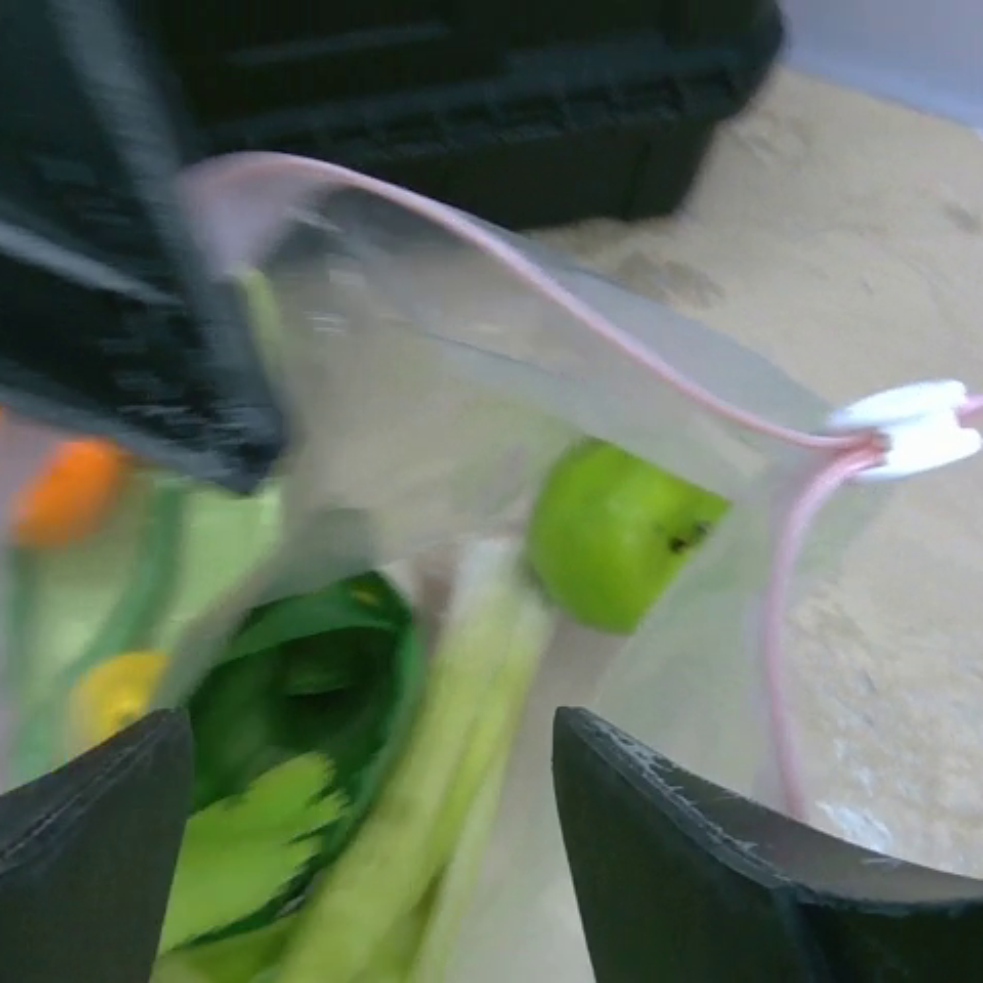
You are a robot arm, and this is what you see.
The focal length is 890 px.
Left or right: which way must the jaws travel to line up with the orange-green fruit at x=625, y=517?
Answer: right
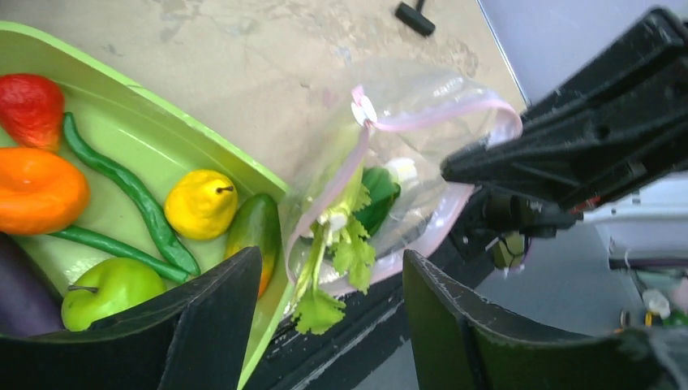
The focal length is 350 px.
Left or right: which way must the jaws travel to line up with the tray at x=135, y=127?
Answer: left
